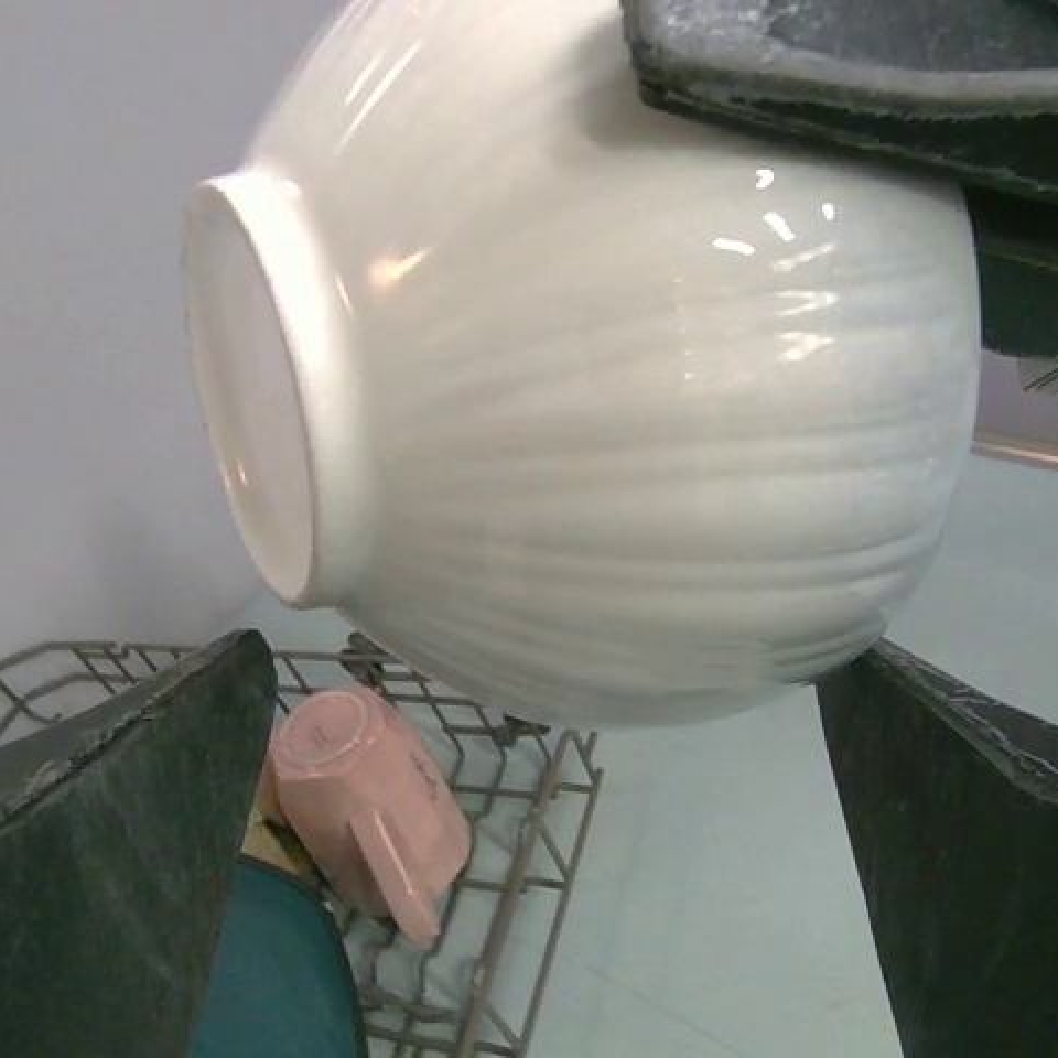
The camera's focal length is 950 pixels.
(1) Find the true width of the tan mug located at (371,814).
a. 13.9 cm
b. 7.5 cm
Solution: b. 7.5 cm
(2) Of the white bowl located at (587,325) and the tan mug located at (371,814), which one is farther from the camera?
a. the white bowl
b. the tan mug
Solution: b. the tan mug
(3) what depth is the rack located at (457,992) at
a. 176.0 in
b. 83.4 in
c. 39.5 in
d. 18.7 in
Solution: d. 18.7 in
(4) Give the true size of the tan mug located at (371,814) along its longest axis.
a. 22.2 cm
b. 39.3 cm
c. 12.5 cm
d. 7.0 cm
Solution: c. 12.5 cm
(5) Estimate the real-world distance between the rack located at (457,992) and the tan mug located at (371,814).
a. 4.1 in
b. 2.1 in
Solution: a. 4.1 in
